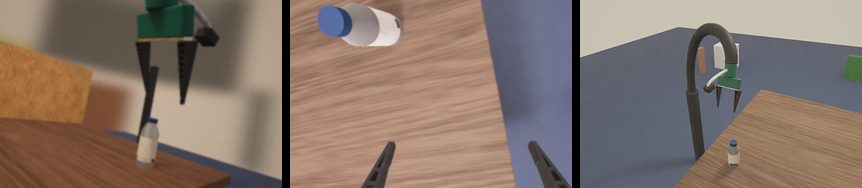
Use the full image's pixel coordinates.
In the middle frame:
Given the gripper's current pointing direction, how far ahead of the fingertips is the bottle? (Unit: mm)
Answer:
Approx. 120 millimeters.
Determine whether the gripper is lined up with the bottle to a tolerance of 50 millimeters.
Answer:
No
